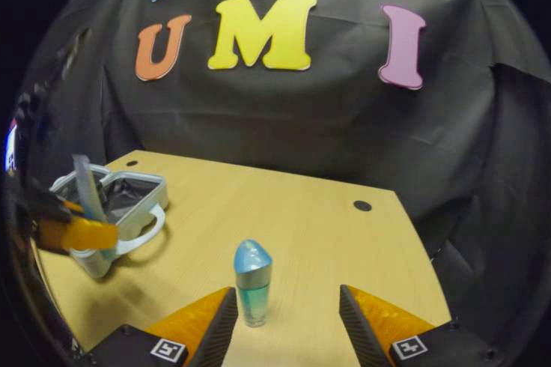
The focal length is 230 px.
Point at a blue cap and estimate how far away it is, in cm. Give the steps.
Pixel: (252, 260)
Opposite edges: (234, 264), (272, 264)
Size in the image = 272 - 234 = 38 px
Real size ~ 3.7 cm
Depth = focal length * real size / size in the image = 230 * 3.7 / 38 = 22.4 cm
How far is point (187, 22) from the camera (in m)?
0.62
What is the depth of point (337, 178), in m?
0.79
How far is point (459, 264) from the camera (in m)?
0.76
